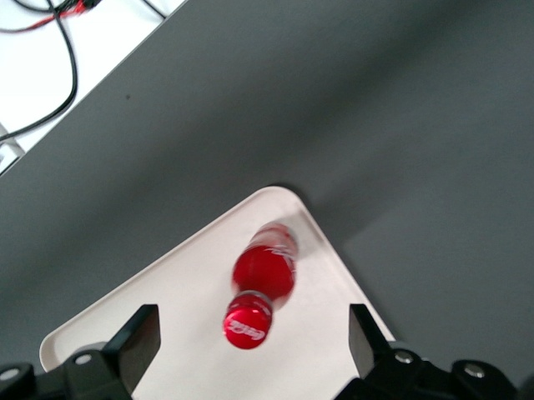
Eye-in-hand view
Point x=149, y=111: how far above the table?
~0 cm

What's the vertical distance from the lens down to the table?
~34 cm

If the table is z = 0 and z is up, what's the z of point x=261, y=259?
~11 cm

